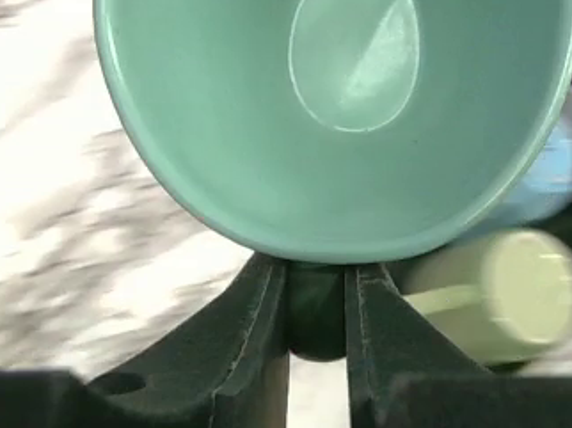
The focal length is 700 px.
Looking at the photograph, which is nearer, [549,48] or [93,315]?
[549,48]

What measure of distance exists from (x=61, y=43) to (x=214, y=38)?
348mm

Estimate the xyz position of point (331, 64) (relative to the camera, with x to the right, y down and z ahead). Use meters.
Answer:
(0.011, -0.037, 0.169)

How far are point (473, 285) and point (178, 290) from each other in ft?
0.60

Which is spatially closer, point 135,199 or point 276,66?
point 276,66

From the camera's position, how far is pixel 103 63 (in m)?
0.12

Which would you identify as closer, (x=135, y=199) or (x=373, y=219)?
(x=373, y=219)

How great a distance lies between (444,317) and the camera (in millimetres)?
449

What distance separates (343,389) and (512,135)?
367 mm

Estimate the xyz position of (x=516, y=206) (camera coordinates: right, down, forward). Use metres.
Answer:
(0.149, -0.004, 0.442)

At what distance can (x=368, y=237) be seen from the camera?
0.13m

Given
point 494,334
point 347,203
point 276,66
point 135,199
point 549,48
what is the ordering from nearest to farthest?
point 549,48
point 347,203
point 276,66
point 494,334
point 135,199

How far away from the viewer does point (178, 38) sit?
0.462ft

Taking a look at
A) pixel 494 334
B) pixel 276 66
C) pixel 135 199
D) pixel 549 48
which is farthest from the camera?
pixel 135 199

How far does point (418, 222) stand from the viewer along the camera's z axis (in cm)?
13.0

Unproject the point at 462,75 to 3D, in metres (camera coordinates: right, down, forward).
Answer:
(0.039, -0.030, 0.149)

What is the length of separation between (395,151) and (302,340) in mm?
47

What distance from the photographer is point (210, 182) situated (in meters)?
0.13

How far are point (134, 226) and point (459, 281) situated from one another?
208 mm

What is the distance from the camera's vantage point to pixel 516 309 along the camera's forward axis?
419mm

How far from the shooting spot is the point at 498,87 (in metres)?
0.13

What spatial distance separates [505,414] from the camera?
0.03 m

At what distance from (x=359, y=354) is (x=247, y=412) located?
0.02 m
